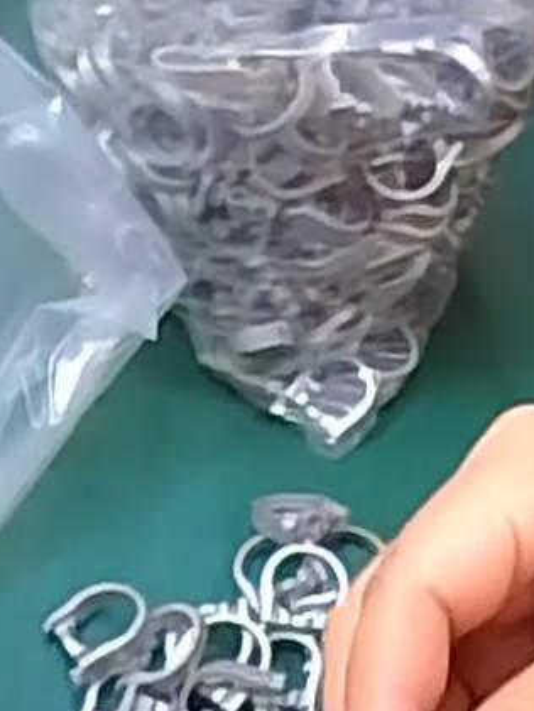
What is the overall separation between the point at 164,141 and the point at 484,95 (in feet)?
0.27

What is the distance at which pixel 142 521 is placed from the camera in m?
0.36

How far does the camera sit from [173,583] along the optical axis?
1.137 feet

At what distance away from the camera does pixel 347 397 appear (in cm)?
38.6

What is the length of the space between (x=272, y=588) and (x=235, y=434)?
6.0 centimetres

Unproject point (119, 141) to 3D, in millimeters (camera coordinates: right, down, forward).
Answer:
(-39, -56, 354)

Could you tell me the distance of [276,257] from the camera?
14.09 inches

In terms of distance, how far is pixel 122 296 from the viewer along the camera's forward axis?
334 millimetres

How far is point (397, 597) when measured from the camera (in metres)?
0.23

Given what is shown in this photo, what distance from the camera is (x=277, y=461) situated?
37.6 cm

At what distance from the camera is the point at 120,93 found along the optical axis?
0.35 meters

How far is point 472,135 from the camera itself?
351 mm

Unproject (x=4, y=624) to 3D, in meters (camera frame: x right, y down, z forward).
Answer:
(-0.066, 0.067, 0.331)

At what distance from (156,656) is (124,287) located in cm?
9.2

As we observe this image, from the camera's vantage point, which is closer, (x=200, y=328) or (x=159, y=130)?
(x=159, y=130)

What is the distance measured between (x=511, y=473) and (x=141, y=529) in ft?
0.46

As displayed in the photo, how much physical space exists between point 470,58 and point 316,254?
63mm

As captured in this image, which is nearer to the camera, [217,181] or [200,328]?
[217,181]

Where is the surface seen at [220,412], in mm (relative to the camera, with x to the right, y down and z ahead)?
(-14, 17, 387)

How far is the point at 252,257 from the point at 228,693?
11.4 centimetres
